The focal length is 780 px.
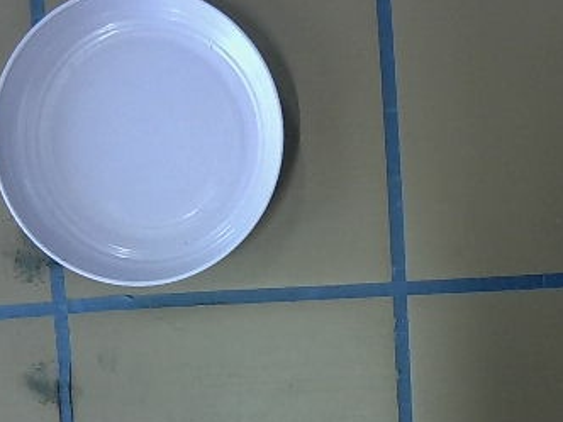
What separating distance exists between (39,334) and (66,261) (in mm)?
65

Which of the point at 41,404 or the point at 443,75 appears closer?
the point at 443,75

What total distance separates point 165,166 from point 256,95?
81 millimetres

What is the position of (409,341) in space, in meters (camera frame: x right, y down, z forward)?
(0.087, 0.090, 0.529)

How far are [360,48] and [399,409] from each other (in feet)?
0.817

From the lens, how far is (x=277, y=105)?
529mm

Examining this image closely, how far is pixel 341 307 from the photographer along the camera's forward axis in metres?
0.538

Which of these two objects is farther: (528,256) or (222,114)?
(222,114)

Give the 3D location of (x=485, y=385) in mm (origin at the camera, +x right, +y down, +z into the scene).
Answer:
(139, 119, 519)

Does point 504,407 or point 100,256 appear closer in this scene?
point 504,407

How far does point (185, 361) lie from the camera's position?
55.7 cm

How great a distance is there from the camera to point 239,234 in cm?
53.0

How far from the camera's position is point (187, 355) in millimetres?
557

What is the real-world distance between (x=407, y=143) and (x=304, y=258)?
0.349 ft

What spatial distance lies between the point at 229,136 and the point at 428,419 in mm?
238

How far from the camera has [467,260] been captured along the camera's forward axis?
523 millimetres

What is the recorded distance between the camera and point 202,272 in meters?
0.556

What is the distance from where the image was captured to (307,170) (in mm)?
544

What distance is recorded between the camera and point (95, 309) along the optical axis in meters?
0.569

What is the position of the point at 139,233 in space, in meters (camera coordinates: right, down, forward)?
(-0.097, 0.016, 0.560)

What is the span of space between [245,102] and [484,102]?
16.2cm
